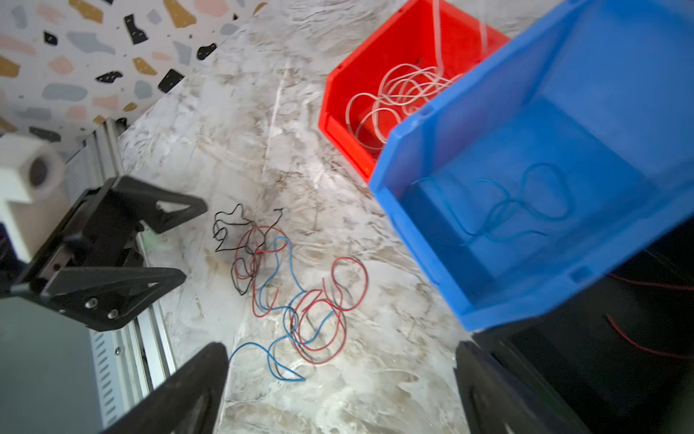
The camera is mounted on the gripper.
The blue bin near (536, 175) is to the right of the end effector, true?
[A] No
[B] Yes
[B] Yes
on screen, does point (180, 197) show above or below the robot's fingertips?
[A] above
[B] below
[A] above
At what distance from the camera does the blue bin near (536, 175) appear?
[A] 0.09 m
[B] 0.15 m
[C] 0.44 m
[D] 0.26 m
[D] 0.26 m
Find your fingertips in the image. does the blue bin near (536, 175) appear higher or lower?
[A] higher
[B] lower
[A] higher
